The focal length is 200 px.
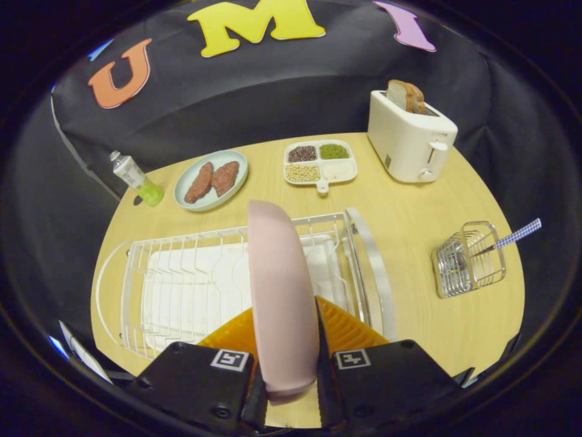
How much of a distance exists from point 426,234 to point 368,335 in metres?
0.32

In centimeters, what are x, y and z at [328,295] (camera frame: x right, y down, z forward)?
(5.9, 13.8, 28.0)

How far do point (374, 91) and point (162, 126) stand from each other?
0.63 meters

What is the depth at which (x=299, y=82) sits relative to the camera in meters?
0.41

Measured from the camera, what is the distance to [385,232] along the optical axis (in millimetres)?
330

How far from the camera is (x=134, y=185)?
14.55 inches

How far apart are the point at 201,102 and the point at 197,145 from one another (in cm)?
18.5

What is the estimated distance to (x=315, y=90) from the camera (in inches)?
16.99

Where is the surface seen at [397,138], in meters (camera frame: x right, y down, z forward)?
(0.197, -0.173, 0.296)

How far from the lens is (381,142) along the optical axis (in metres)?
0.38

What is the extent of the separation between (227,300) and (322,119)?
0.60 m

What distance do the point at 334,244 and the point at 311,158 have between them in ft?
0.86

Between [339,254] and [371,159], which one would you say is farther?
[371,159]

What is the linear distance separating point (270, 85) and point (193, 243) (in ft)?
1.65

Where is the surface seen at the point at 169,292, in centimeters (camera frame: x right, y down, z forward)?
(-24.5, 16.7, 30.9)

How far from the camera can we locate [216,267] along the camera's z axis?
0.33 meters

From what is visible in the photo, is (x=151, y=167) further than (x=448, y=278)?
Yes

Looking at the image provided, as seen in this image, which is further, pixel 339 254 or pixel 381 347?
pixel 339 254

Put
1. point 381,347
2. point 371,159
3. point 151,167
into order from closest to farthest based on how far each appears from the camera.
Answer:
point 381,347
point 371,159
point 151,167

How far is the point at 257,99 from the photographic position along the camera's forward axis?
452mm

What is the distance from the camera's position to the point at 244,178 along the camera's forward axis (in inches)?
17.49

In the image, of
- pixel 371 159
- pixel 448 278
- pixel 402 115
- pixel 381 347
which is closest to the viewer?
pixel 381 347

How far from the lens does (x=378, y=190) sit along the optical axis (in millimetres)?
391
